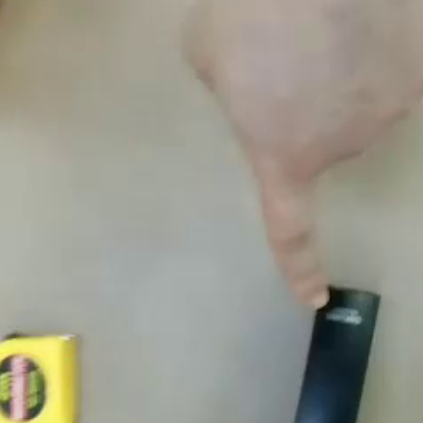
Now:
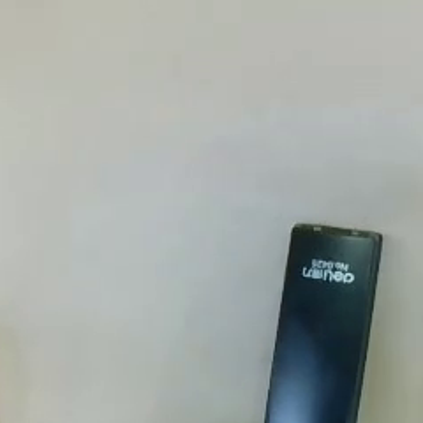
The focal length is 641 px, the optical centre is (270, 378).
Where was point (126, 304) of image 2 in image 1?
[194, 334]
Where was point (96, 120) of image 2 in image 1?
[181, 199]
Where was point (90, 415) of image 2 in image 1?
[159, 415]
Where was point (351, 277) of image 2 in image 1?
[359, 319]
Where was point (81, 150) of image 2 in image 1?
[169, 220]
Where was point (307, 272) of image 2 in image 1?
[329, 316]
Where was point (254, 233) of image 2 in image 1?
[292, 290]
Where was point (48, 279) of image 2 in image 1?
[136, 312]
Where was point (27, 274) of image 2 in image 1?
[119, 307]
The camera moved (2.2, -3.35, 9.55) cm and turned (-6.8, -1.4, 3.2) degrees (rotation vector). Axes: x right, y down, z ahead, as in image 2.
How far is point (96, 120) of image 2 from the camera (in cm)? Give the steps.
Match in image 1: (181, 199)
Lens distortion: too large to triangulate
Depth: about 23.5 cm
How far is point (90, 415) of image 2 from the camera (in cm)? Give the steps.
Match in image 1: (159, 415)
Lens distortion: too large to triangulate
Depth: about 26.3 cm
